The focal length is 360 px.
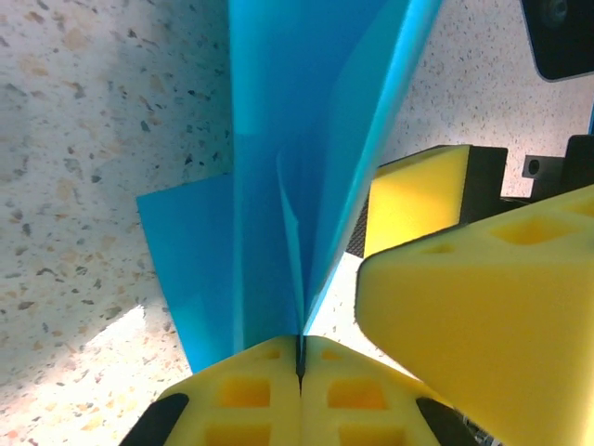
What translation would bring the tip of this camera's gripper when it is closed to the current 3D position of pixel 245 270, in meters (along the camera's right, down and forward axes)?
(-0.018, -0.019, 0.024)

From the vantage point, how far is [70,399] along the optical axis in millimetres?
98

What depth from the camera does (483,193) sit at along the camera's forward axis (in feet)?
0.459

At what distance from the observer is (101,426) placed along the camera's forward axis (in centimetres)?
10.6

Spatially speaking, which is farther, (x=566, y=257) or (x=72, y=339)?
(x=72, y=339)

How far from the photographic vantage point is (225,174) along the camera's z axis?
118mm

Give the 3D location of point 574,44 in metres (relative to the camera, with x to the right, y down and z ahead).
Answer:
(0.091, -0.058, 0.117)

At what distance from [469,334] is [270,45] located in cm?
10.1

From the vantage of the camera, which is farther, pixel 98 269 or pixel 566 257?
pixel 98 269

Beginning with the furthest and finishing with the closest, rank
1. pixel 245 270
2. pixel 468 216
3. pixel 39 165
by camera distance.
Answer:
pixel 468 216 → pixel 245 270 → pixel 39 165

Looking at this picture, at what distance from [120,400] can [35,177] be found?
69mm

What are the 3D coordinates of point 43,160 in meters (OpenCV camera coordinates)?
(-0.060, -0.015, 0.085)

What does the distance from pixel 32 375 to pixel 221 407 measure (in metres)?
0.060

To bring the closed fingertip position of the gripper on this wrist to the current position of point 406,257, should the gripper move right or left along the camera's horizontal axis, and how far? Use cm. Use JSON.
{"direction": "right", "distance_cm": 1.8}

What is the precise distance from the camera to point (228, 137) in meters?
0.117

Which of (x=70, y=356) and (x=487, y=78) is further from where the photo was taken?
(x=487, y=78)

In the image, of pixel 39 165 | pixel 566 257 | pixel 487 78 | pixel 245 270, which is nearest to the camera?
pixel 566 257

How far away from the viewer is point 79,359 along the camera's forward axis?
98 mm

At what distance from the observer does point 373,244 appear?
13.6cm

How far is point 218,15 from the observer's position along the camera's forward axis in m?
0.107

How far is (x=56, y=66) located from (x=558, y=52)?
0.151 meters

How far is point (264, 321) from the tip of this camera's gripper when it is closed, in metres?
0.028

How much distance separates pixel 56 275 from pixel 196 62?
7.0 centimetres

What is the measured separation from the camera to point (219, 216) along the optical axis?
4.65 inches

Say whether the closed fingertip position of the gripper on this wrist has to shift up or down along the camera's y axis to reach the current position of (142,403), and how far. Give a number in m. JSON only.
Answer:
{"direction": "down", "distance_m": 0.023}

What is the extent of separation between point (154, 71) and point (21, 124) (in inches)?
1.37

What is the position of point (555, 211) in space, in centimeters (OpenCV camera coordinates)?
(4.4, -0.2, 6.1)
